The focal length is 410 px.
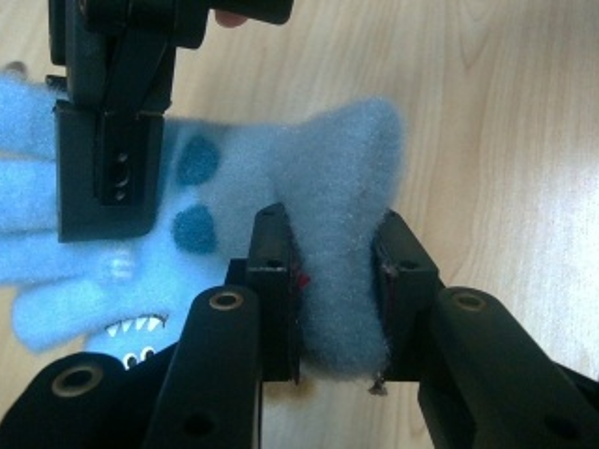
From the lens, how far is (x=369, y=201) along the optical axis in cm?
8.8

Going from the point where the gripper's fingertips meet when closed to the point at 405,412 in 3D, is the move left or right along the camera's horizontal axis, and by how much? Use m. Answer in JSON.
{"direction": "right", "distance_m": 0.041}

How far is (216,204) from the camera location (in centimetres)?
10.6

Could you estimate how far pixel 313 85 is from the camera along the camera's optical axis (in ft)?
0.828

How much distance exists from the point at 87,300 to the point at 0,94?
0.064 metres

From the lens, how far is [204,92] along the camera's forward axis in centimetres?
27.9

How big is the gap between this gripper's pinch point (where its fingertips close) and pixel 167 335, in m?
0.058

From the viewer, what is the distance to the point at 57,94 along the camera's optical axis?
105mm

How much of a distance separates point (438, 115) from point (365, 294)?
170mm

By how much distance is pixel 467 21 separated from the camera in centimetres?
23.3

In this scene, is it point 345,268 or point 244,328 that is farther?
point 345,268

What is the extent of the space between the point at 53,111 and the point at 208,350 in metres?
0.081

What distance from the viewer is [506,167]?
0.660 feet

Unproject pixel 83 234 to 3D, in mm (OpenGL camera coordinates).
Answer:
(-60, -3, -110)

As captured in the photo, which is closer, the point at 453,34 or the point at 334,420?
the point at 334,420

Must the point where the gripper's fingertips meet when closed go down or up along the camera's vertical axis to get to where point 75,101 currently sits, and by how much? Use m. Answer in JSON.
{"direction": "up", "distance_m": 0.037}

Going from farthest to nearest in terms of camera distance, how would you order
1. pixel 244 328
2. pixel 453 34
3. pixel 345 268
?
pixel 453 34
pixel 345 268
pixel 244 328

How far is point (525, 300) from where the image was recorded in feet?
0.593

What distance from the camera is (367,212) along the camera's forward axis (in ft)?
0.285

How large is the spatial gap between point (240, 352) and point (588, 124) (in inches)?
8.35

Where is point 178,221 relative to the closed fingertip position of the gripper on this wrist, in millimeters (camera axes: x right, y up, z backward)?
(-41, 8, -5)

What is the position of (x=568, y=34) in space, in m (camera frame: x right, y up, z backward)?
(0.138, 0.098, -0.212)

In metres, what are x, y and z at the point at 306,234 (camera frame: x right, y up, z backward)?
(0.001, -0.002, -0.088)

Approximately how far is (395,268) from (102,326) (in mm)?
101

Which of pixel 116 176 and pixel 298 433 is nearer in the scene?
pixel 116 176

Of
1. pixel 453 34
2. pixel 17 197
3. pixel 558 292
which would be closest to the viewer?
pixel 17 197

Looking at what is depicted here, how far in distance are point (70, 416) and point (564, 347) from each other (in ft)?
0.614
